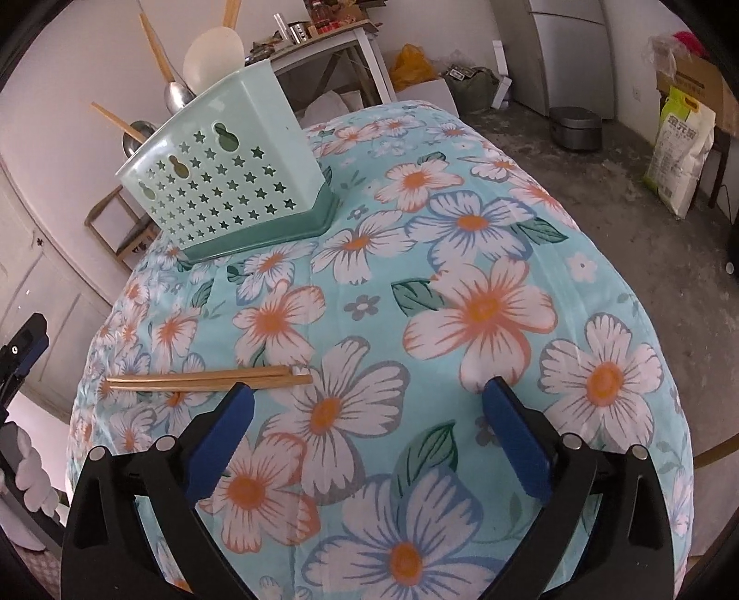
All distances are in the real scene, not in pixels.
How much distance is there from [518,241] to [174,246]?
0.359 meters

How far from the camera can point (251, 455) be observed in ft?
0.373

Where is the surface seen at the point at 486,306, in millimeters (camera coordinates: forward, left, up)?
(123, -55, 0)

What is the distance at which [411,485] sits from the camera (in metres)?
0.087

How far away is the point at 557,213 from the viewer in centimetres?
14.3

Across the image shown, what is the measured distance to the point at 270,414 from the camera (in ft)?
0.413

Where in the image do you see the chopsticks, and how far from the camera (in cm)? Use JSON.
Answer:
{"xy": [208, 381], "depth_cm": 15.0}

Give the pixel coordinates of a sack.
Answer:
(684,153)

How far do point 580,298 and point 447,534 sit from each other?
115 millimetres

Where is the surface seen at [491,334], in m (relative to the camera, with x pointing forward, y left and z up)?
(0.115, -0.054, -0.013)

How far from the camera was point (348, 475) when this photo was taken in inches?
3.84

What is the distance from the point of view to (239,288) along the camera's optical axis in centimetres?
20.0

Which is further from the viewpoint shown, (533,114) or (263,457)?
(533,114)

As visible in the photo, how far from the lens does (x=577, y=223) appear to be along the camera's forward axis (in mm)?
733

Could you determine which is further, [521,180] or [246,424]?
[521,180]

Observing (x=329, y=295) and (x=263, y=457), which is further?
(x=329, y=295)

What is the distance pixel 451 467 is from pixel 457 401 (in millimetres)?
26

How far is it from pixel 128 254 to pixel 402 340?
5.373 ft

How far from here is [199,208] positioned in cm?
20.9
